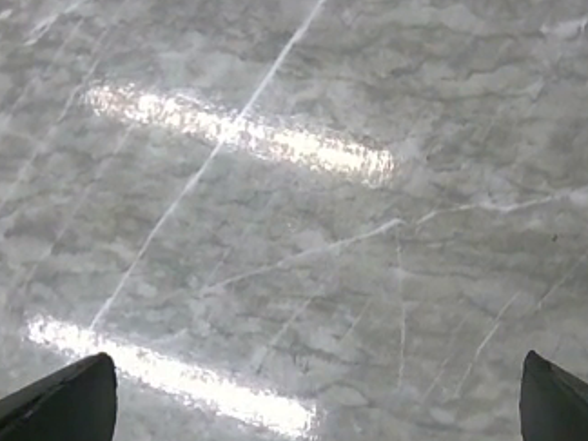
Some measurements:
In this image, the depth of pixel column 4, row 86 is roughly 0.359 meters.
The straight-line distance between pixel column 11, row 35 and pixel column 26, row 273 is 0.115 meters.
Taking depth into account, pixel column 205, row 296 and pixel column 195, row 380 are 0.037 meters apart.
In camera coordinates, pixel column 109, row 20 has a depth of 0.343 meters.
